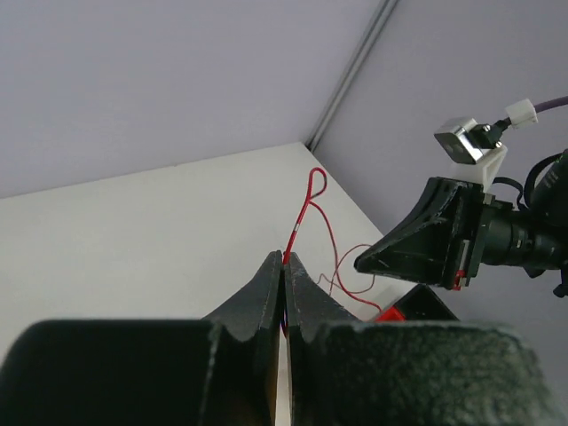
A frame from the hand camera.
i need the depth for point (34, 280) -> 52.6cm.
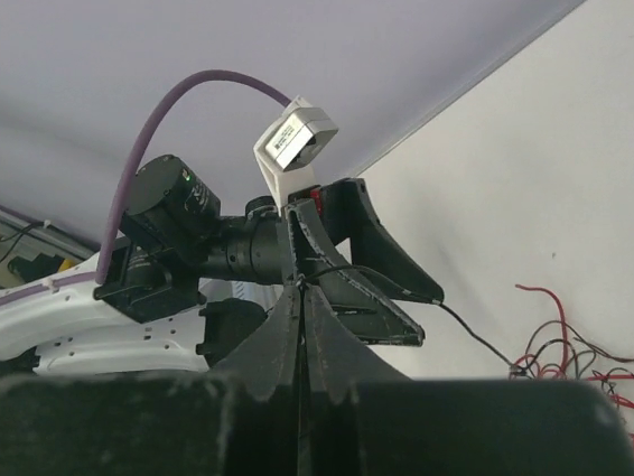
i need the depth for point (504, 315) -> 45.3cm.
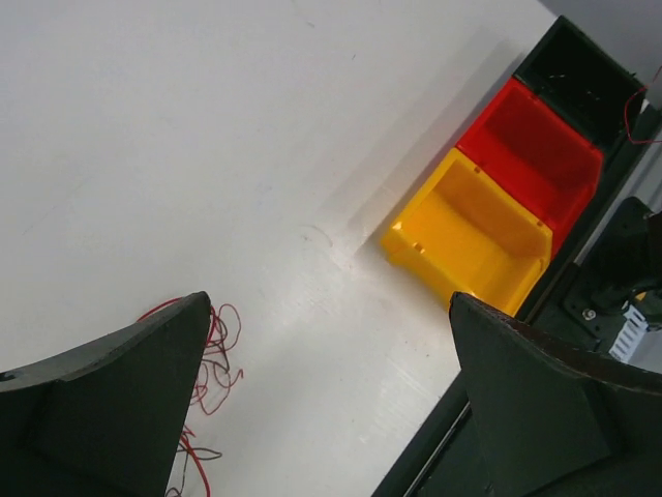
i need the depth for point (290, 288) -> 44.5cm.
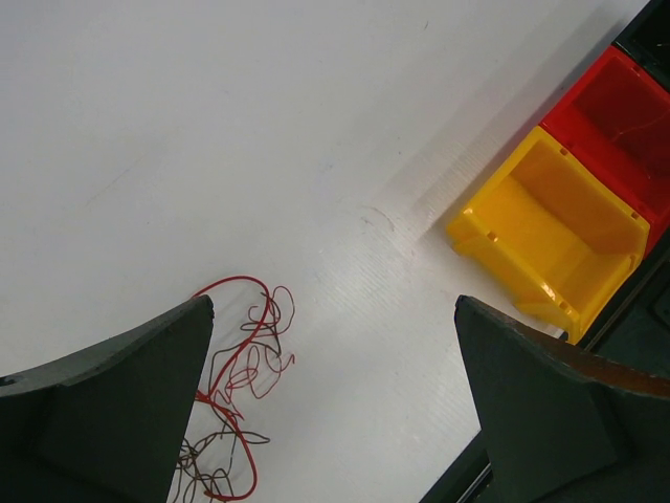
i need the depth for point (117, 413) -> 8.5cm.
